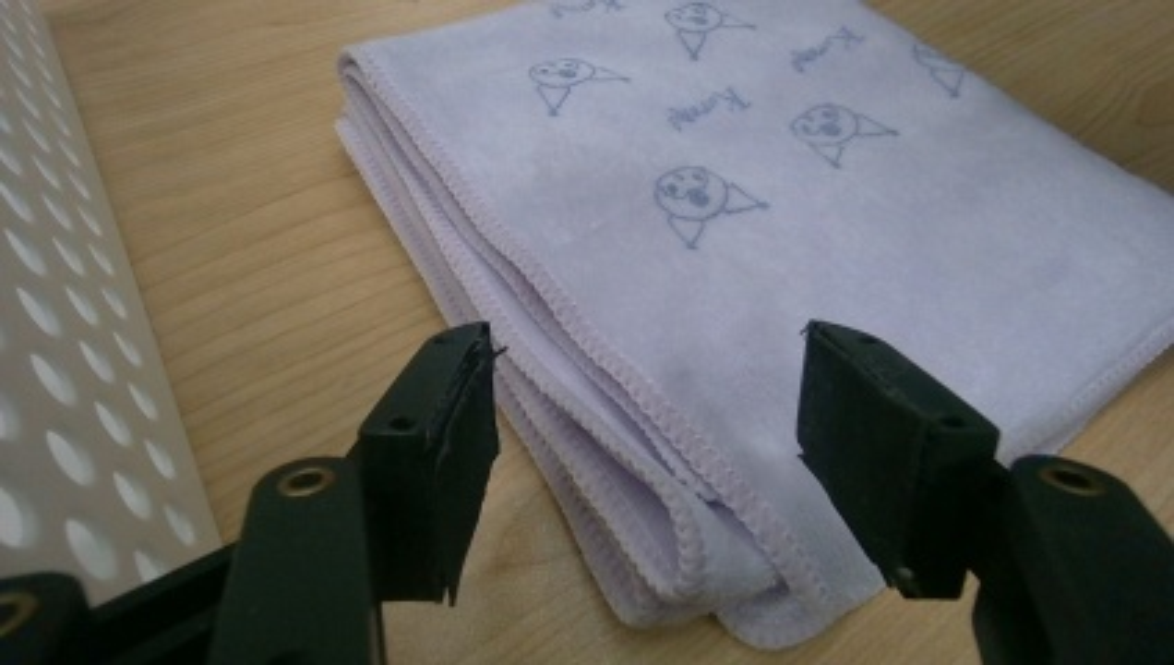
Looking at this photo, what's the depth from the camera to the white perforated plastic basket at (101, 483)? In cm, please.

approx. 9.1 centimeters

